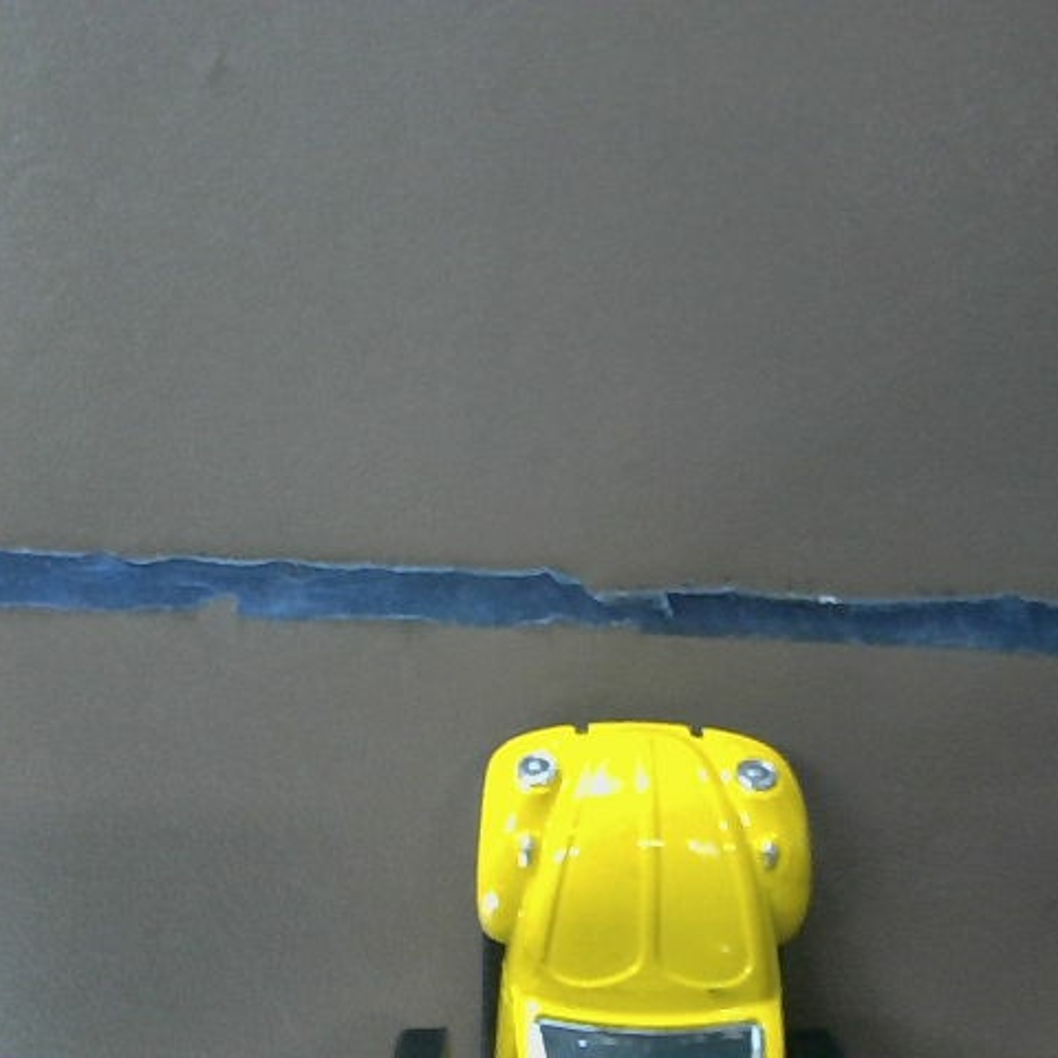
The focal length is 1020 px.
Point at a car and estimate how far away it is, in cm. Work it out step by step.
Pixel: (644, 869)
Edges: (477, 889), (810, 889)
Size in pixels = 810 - 477 = 333 px
Actual size ≈ 4.8 cm
Distance = focal length · actual size / size in pixels = 1020 · 4.8 / 333 = 14.7 cm
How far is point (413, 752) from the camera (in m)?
0.17
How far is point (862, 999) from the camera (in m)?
0.17
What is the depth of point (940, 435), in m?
0.16
